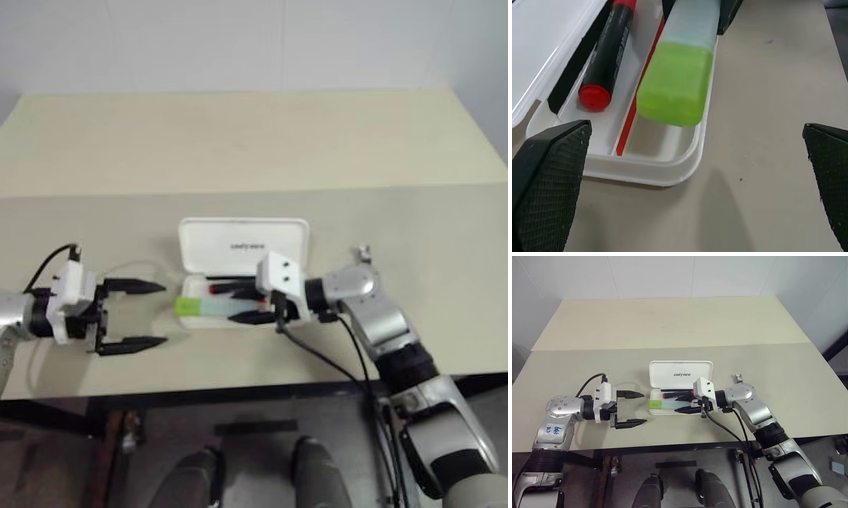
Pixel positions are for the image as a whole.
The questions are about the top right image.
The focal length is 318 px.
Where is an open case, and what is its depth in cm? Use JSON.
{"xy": [660, 160], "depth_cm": 16.4}
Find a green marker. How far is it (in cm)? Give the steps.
Position in the image: (681, 56)
Edges: (656, 45), (713, 57)
Size in pixels = √((713 − 656)² + (57 − 45)²) = 58 px
Physical size ≈ 2.7 cm
Depth = focal length × physical size / size in pixels = 318 × 2.7 / 58 = 14.8 cm
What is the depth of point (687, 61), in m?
0.14
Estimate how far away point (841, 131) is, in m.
0.09
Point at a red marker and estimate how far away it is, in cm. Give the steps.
Position in the image: (606, 47)
Edges: (596, 46), (623, 53)
Size in pixels = √((623 − 596)² + (53 − 46)²) = 28 px
Physical size ≈ 1.7 cm
Depth = focal length × physical size / size in pixels = 318 × 1.7 / 28 = 19.3 cm
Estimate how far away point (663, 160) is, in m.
0.16
